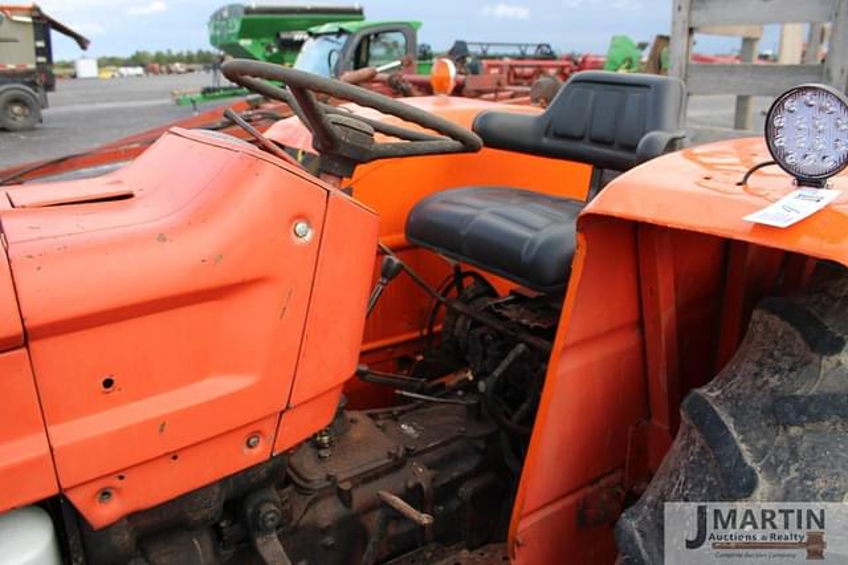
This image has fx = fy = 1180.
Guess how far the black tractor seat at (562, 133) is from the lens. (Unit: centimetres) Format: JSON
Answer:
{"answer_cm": 295}
